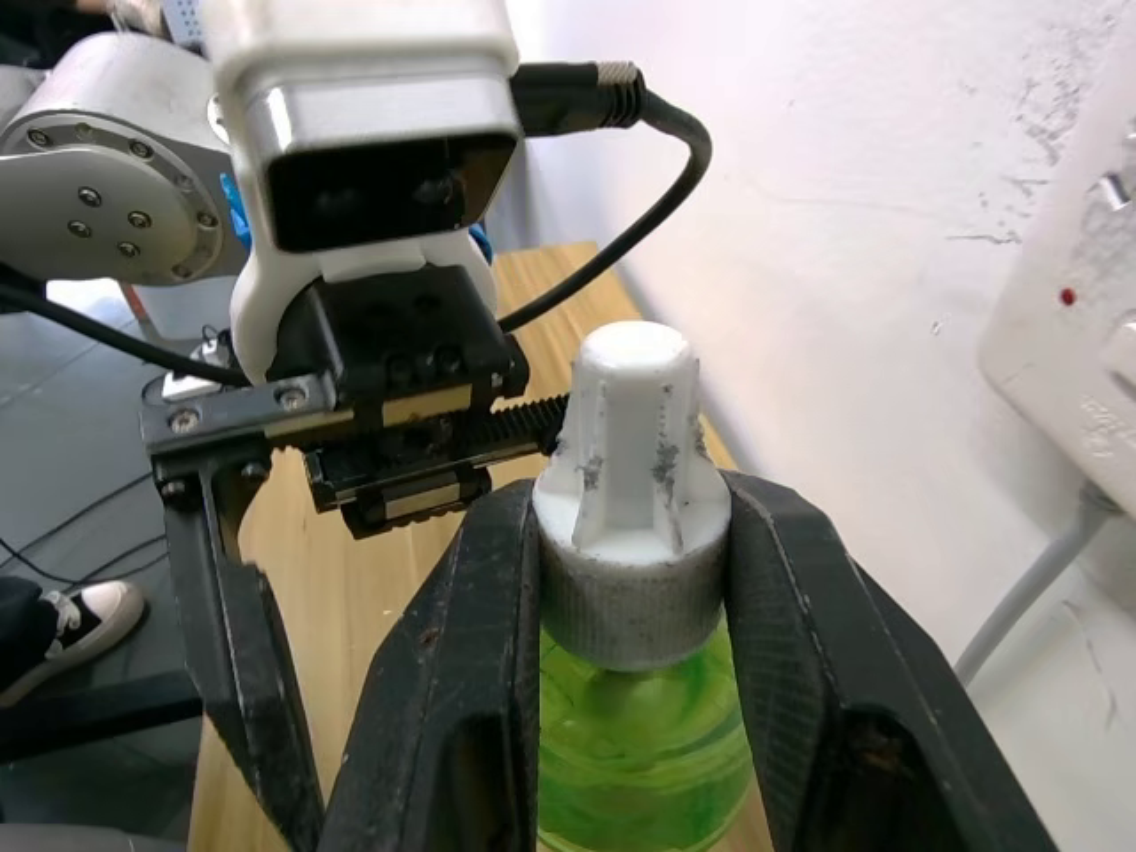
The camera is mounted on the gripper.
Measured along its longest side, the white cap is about 4.4 cm.
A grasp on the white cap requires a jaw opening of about 2.5 cm.
